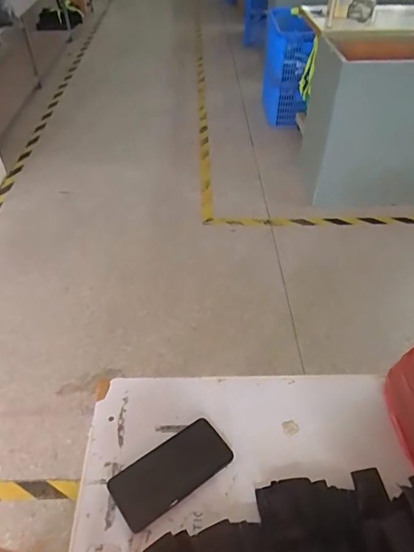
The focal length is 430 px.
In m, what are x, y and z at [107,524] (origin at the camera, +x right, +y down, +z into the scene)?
(-0.129, 0.320, 0.558)

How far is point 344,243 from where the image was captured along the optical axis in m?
2.22

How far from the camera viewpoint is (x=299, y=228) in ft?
7.44

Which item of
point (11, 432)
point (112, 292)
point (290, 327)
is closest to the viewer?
point (11, 432)

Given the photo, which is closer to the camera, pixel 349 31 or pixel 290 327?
pixel 290 327

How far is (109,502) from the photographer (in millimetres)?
576

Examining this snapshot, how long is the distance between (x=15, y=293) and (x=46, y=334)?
1.107 ft

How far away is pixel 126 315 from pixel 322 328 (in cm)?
83.5

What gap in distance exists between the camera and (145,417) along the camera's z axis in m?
0.67

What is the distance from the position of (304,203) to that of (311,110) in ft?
1.98

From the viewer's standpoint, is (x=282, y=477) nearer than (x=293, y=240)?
Yes

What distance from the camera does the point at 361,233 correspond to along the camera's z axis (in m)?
2.28

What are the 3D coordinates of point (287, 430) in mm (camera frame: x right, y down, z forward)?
(123, 235, 656)

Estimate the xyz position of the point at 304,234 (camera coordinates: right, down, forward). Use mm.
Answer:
(508, -215, 2241)

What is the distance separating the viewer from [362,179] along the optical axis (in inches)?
92.19

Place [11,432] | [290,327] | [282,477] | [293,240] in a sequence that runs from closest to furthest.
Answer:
[282,477], [11,432], [290,327], [293,240]

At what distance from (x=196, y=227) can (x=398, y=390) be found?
1715 millimetres

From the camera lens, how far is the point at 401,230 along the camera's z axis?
89.95 inches

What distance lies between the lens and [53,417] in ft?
5.01

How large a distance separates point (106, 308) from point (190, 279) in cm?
39.7

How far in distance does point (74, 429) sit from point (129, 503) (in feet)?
3.32

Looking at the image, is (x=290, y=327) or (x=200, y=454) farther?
(x=290, y=327)

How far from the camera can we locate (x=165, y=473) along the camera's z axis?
0.60m
